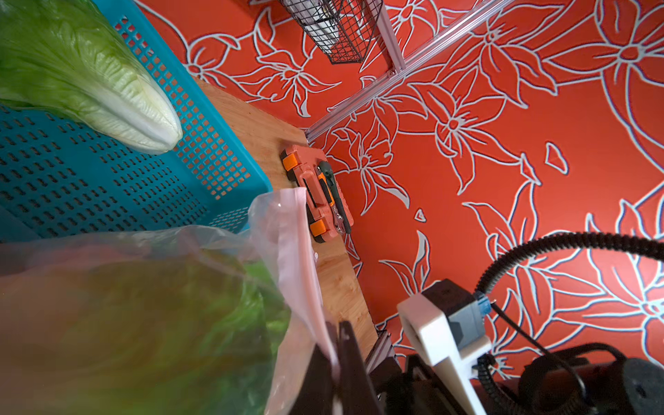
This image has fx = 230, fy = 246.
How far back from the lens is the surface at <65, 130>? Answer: Looks like 0.278 m.
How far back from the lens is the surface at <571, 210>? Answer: Looks like 0.586 m.
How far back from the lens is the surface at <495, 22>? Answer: Looks like 0.666 m.
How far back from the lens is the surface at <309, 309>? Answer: Looks like 0.080 m.
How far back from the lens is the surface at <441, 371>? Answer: Looks like 0.169 m.
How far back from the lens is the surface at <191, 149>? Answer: Looks like 0.373 m.
